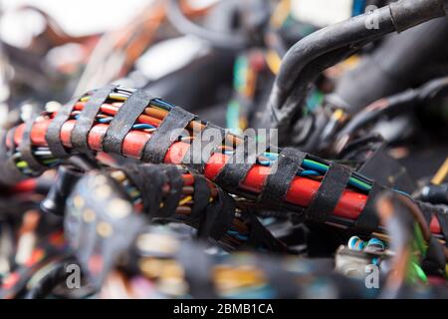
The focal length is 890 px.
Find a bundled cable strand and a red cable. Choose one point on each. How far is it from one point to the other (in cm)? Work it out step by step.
Bundled cable strand: at (194, 206), depth ~ 46.9 cm
Red cable: at (211, 167), depth ~ 46.1 cm
Offset in the image plane ~ 2.2 cm
Depth offset = 46.9 - 46.1 = 0.8 cm
Distance = sqrt(offset in the image plane**2 + depth offset**2) = sqrt(2.2**2 + 0.8**2) = 2.3 cm
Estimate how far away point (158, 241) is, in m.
0.393
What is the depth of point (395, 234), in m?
0.393
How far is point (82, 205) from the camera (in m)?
0.428
